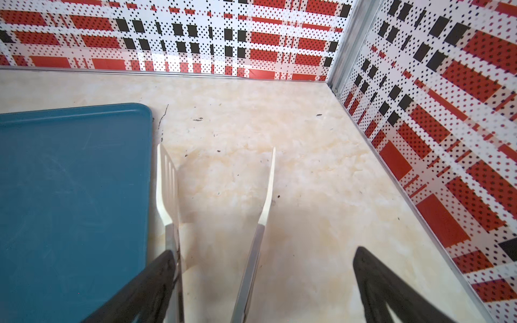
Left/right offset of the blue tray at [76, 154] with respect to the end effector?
left: 24.0 centimeters
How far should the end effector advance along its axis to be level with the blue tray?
~15.4 centimeters
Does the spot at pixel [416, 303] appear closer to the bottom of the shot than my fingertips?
yes
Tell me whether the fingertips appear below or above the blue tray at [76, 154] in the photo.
below
